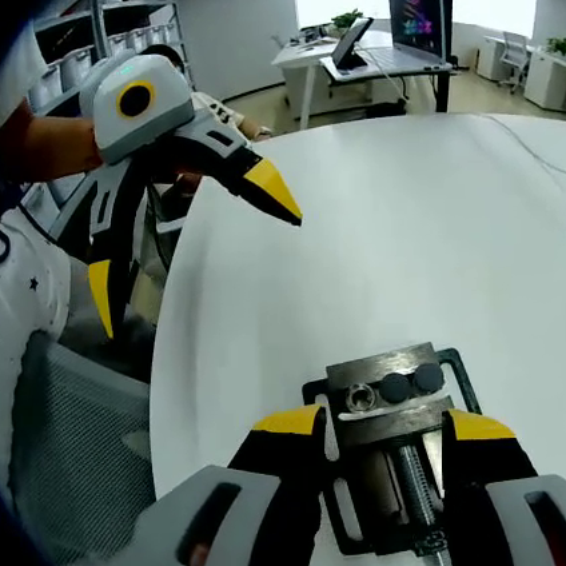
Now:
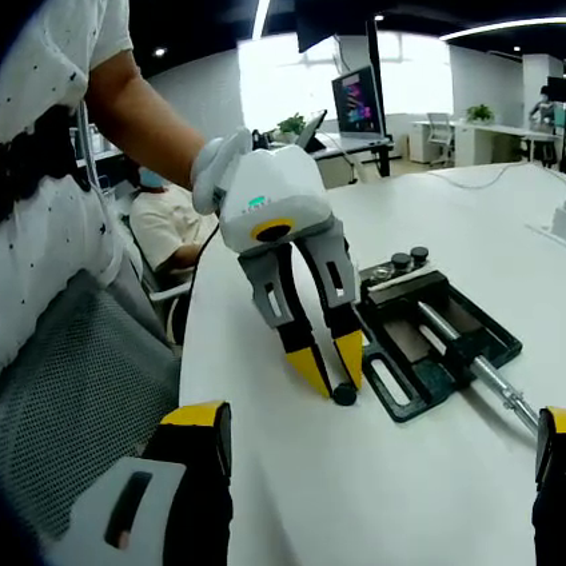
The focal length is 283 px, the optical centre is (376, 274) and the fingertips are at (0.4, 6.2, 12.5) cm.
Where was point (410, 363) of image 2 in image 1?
[375, 510]
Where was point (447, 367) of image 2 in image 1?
[409, 530]
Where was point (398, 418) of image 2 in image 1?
[344, 550]
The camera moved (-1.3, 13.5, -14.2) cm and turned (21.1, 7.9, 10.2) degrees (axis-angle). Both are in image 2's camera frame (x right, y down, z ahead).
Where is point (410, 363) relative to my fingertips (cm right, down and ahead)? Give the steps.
Same point in image 1: (375, 510)
Lens distortion: too large to triangulate
Estimated depth ≈ 21.1 cm
Right of the camera ≈ 2.6 cm
Down from the camera ≈ 6.9 cm
From the fingertips = (right, down, depth) - fingertips = (2.6, 6.9, 21.1) - (0.4, 6.2, 12.5) = (2.2, 0.7, 8.6) cm
If I closed now, would that point be between the fingertips? no
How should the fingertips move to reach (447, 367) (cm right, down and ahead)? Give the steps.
Same point in image 1: (409, 530)
Lens distortion: too large to triangulate
Estimated depth ≈ 20.4 cm
Right of the camera ≈ 5.5 cm
Down from the camera ≈ 7.2 cm
From the fingertips = (right, down, depth) - fingertips = (5.5, 7.2, 20.4) - (0.4, 6.2, 12.5) = (5.1, 1.0, 7.9) cm
If I closed now, would that point be between the fingertips? no
